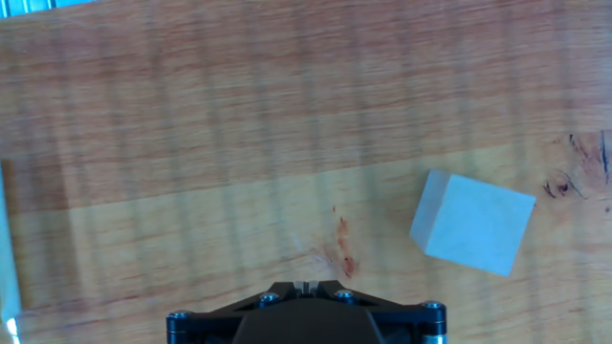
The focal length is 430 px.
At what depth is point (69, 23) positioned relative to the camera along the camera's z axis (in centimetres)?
34.8

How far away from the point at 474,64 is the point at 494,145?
66 mm

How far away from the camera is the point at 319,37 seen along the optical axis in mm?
340

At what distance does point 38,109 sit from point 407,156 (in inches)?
12.02

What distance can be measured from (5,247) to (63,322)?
0.081 m

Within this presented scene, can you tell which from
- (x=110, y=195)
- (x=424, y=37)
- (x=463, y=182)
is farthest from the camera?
(x=110, y=195)

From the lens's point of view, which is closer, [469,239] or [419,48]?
[469,239]

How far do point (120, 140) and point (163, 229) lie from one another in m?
0.081

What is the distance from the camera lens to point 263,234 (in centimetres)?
36.0

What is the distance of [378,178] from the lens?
13.78 inches

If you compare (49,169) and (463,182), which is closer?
(463,182)

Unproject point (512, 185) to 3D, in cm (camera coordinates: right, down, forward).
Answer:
(16.1, 0.6, 34.5)

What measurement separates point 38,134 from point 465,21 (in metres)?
0.356

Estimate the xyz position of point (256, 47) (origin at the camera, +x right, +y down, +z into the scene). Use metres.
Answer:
(-0.042, -0.104, 0.343)

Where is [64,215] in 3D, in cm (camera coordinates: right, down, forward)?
(-20.7, 3.2, 36.6)

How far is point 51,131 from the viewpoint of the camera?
0.359 meters

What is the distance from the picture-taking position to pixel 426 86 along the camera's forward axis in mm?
340

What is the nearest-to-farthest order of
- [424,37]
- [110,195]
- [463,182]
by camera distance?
[463,182] < [424,37] < [110,195]

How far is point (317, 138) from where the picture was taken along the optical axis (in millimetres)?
349

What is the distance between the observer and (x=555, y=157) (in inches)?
13.44

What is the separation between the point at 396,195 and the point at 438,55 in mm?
114

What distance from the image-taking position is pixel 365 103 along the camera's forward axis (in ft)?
1.129

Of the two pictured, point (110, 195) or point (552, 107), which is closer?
point (552, 107)
